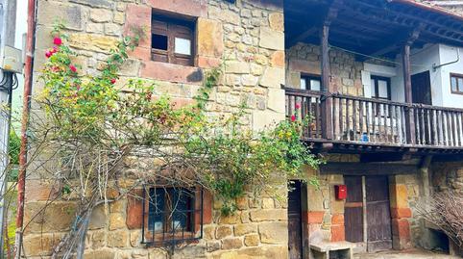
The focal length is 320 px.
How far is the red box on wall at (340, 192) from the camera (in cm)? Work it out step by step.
Edges: (340, 184), (340, 200)
Physical span ≈ 32.8 cm
Span in pixels = 200 - 184 = 16 px
Distance from the camera = focal length · physical span / span in pixels = 320 · 32.8 / 16 = 656.0 cm
